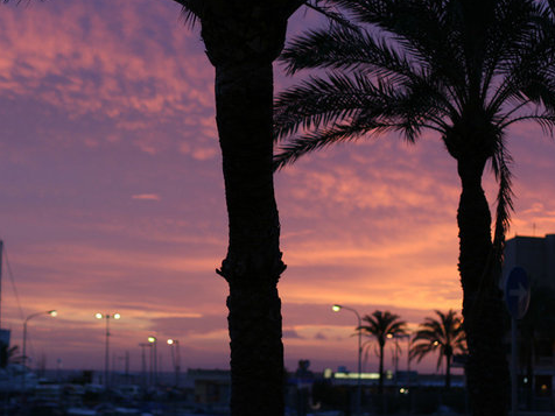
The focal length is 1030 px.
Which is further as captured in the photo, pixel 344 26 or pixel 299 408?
pixel 299 408

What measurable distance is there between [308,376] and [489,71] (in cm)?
6177

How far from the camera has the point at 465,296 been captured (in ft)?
54.8

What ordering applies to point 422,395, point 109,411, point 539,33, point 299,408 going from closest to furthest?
1. point 539,33
2. point 299,408
3. point 422,395
4. point 109,411

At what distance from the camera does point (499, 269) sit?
55.0 ft

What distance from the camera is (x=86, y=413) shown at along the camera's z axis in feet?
199

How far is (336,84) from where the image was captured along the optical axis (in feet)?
57.3

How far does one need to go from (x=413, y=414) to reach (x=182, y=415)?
15.0 meters

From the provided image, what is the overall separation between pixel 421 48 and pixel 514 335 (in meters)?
6.69

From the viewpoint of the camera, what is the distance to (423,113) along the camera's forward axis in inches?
667

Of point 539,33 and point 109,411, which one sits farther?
point 109,411

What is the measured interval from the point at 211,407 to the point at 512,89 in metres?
54.1

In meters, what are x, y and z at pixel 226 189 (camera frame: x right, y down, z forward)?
(-0.53, -0.20, 10.78)

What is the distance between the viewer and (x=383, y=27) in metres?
16.9

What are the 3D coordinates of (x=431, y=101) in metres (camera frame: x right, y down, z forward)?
(2.51, -1.72, 16.83)

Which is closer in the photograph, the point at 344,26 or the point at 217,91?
the point at 217,91

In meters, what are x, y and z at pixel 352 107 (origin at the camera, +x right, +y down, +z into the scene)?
(1.27, -1.70, 17.50)

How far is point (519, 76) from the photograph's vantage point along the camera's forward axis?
1698 centimetres

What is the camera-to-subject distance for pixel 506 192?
17.5 m

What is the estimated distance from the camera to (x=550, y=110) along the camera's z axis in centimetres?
1734

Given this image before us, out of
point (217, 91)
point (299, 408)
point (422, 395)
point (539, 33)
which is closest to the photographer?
point (217, 91)

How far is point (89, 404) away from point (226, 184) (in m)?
67.7

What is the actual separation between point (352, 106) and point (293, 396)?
54.3 m
